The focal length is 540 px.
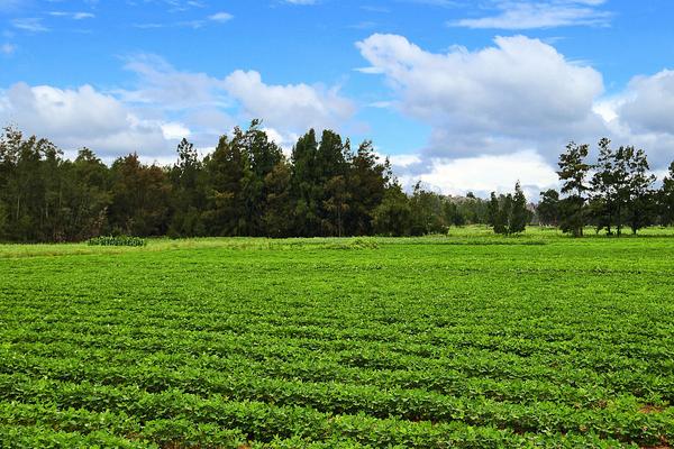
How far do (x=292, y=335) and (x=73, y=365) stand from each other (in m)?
5.90

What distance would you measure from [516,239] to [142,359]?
56.6 m

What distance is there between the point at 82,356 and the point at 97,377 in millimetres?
1811

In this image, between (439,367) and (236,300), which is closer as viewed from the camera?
(439,367)

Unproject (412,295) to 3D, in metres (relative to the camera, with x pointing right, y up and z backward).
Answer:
(3.20, -3.01, -22.92)

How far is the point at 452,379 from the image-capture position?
11102mm

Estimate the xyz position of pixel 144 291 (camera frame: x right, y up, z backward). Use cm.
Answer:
(-858, -298, -2423)

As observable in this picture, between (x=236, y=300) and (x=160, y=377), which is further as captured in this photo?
(x=236, y=300)

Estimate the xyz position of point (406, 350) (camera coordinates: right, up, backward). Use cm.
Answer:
(174, -318, -1368)

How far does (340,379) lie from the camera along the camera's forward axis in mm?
11297

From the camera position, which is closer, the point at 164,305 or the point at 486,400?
the point at 486,400

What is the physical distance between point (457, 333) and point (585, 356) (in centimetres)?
355

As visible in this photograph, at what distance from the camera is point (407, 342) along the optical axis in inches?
574

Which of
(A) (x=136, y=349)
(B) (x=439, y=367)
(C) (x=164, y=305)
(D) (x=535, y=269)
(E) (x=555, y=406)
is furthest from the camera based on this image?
(D) (x=535, y=269)

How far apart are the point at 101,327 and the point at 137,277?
14.1 metres

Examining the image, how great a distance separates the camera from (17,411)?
30.7 ft

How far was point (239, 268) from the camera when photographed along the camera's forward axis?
1398 inches

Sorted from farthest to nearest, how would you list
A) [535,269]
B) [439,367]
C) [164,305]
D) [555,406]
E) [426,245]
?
[426,245] > [535,269] > [164,305] > [439,367] > [555,406]

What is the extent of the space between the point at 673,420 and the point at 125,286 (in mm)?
23165

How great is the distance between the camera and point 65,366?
39.5ft

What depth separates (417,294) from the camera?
76.1 ft

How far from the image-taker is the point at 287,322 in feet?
57.5

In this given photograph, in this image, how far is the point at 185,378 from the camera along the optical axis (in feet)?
36.8
